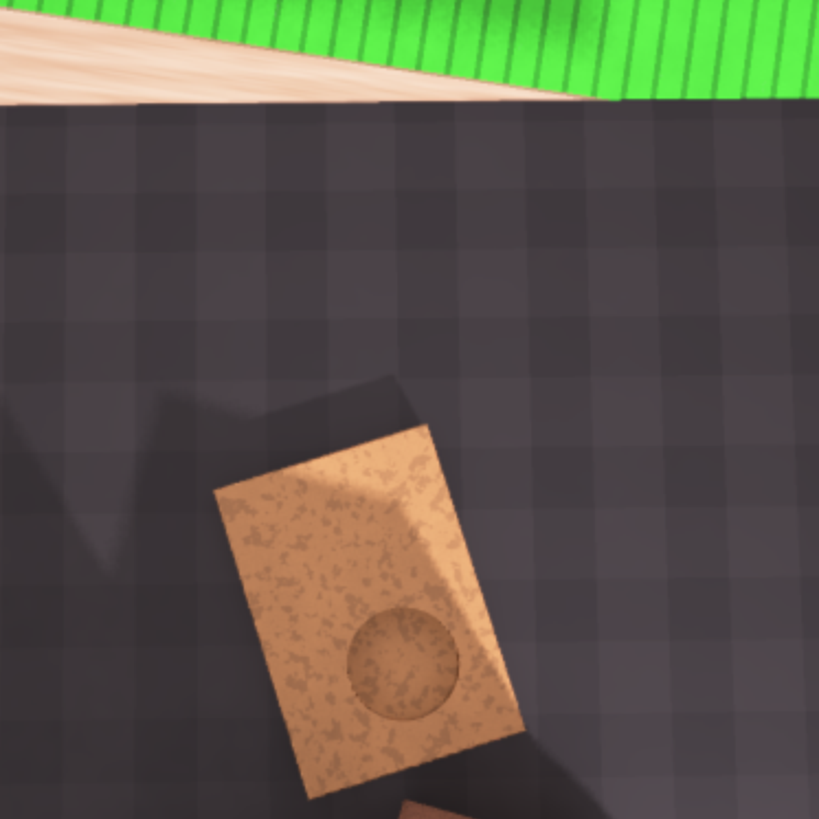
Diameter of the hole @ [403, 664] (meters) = 0.031
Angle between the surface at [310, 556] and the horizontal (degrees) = 0
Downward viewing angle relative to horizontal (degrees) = 80
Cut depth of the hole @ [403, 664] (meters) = 0.006
